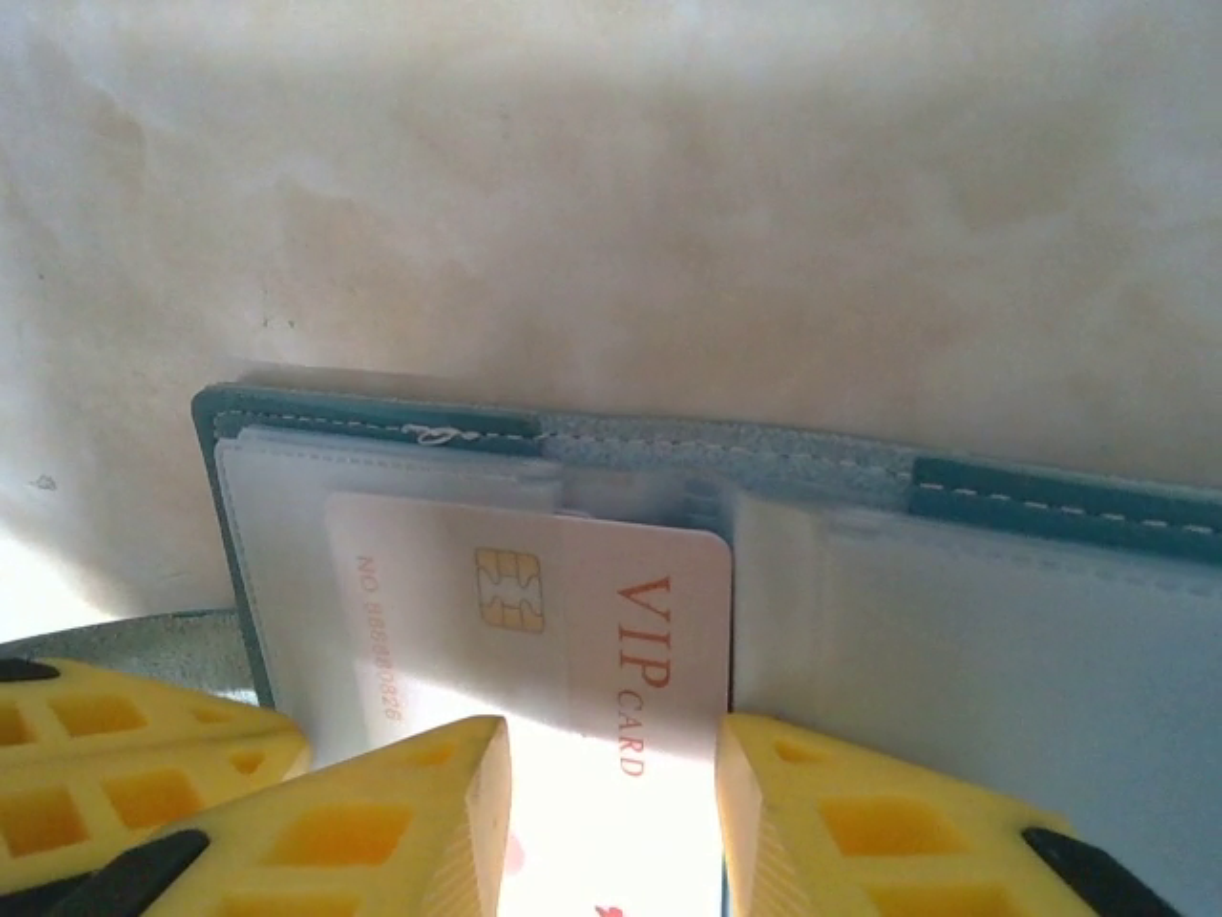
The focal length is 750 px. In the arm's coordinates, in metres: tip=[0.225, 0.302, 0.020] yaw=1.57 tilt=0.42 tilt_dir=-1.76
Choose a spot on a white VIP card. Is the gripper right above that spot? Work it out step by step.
White VIP card: at (583, 629)
Spot straight below the gripper: (628, 730)
Error right in the image ≈ -0.006 m
Error up in the image ≈ 0.014 m
Image right, in the arm's axes = (cos(yaw), sin(yaw)) = (cos(1.57), sin(1.57)) = (0.001, 1.000)
Image up, in the arm's axes = (-sin(yaw), cos(yaw)) = (-1.000, 0.001)
Move = error right × image right + error up × image up = -0.006 × (0.001, 1.000) + 0.014 × (-1.000, 0.001) = (-0.014, -0.006) m
New position = tip + move = (0.225, 0.302) + (-0.014, -0.006) = (0.211, 0.296) m
Distance to move = √((-0.014)² + (-0.006)²) = 0.015 m
Lined up (within 0.02 m)? 0.015 < 0.02, so yes
